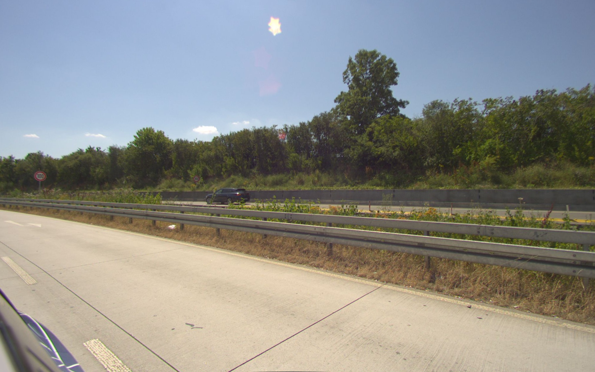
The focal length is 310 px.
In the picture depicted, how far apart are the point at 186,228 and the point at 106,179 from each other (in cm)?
5027

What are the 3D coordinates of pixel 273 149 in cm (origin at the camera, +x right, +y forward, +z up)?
(-195, 3134, 351)

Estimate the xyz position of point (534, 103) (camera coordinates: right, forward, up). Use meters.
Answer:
(15.66, 20.06, 5.12)

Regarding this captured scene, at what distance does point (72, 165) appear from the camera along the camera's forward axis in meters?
53.3

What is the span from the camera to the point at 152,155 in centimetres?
4459

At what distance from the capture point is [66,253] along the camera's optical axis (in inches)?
289

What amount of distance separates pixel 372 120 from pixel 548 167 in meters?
12.2

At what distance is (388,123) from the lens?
24610 millimetres

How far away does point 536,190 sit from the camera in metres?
16.8

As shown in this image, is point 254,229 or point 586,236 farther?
point 254,229

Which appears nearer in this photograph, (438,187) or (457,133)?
(438,187)

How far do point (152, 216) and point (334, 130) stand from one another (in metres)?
19.1

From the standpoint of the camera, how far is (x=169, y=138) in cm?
4921

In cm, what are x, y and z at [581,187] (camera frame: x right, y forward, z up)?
(1506, 1614, -11)

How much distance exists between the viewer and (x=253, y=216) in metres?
8.00

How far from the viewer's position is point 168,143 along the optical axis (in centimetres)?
4660

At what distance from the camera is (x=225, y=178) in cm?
3518

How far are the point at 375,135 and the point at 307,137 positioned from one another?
7035 mm

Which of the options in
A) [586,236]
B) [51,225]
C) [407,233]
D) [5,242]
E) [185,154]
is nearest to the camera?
[586,236]

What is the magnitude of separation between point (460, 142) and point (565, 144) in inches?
229

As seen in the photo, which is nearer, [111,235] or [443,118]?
[111,235]

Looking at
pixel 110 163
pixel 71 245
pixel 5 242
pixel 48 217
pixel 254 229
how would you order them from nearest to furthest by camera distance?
pixel 254 229, pixel 71 245, pixel 5 242, pixel 48 217, pixel 110 163

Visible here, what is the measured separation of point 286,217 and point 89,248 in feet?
16.9
